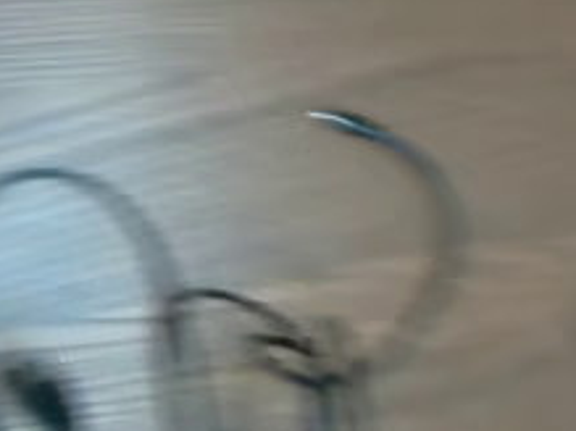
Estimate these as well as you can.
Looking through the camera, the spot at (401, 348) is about 502 mm away.
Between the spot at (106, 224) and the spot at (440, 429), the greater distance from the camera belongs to the spot at (440, 429).
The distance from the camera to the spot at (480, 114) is 542 mm.
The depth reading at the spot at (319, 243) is 487 mm.
